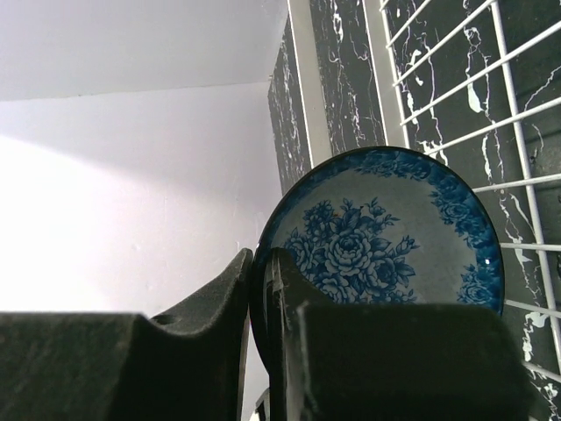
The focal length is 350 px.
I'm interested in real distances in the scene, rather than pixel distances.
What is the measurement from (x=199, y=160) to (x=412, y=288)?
85.9cm

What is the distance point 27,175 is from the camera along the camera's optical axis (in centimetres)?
87.9

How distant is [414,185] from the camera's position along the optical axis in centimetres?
16.4

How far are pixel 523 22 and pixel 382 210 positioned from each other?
0.416 feet

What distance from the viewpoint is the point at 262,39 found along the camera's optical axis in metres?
0.77

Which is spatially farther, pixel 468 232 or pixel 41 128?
pixel 41 128

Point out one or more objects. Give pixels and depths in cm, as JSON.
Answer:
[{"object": "rack", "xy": [491, 115], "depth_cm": 20.7}, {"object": "blue-and-white bowl", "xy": [386, 236], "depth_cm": 17.0}]

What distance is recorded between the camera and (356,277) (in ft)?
0.55

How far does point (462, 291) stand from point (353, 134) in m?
0.29

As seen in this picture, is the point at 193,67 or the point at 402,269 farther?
the point at 193,67

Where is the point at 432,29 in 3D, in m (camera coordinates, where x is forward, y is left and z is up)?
(0.251, -0.111, 0.136)

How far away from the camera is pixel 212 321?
2.59 inches

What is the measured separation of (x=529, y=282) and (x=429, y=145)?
12.4cm

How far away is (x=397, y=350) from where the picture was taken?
3.2 centimetres

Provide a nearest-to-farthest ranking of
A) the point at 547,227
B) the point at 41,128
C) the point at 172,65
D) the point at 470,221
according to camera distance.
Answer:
the point at 470,221
the point at 547,227
the point at 172,65
the point at 41,128

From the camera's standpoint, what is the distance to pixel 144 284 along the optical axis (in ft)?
3.03

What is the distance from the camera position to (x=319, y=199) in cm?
15.6

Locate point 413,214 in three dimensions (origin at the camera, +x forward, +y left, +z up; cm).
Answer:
(16.9, -6.5, 0.0)
